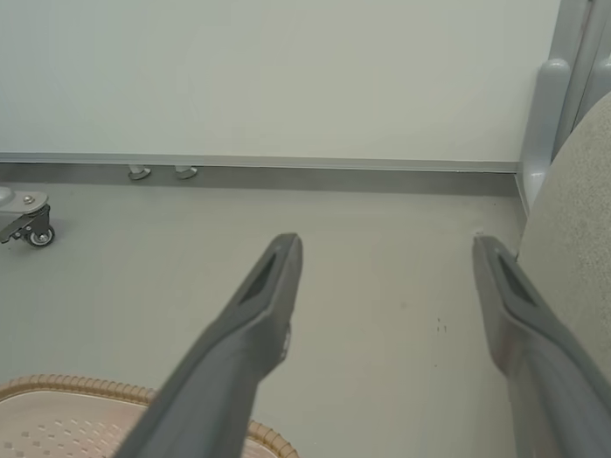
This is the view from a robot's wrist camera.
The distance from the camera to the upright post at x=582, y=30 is 46.0 centimetres.
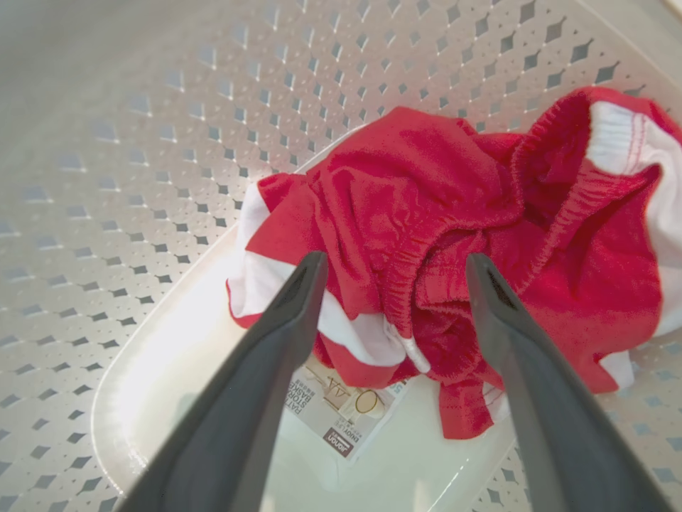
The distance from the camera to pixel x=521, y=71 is 13.6 centimetres.
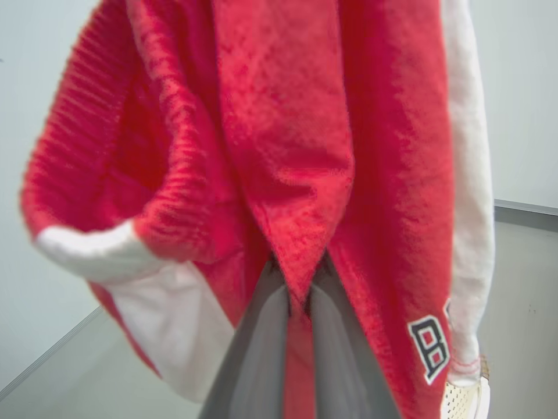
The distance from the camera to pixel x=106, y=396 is 55.1 centimetres.
